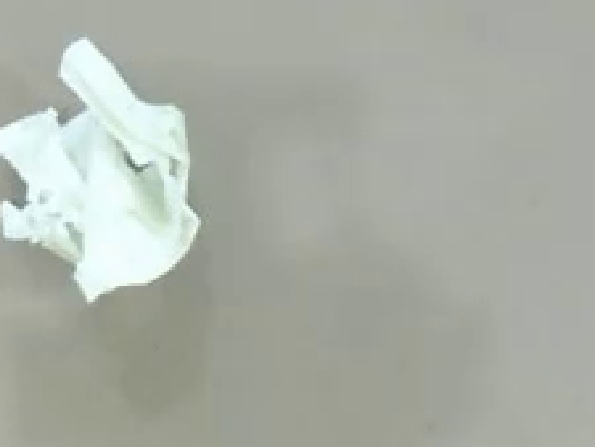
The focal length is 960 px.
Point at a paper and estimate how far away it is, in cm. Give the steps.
Pixel: (104, 173)
Edges: (21, 119), (189, 247)
Size in pixels = √((189 - 21)² + (247 - 119)²) = 211 px
Real size ≈ 6.9 cm
Distance from the camera = focal length × real size / size in pixels = 960 × 6.9 / 211 = 31.4 cm
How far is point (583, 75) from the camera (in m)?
0.335
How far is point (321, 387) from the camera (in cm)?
32.4
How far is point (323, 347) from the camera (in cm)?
32.5
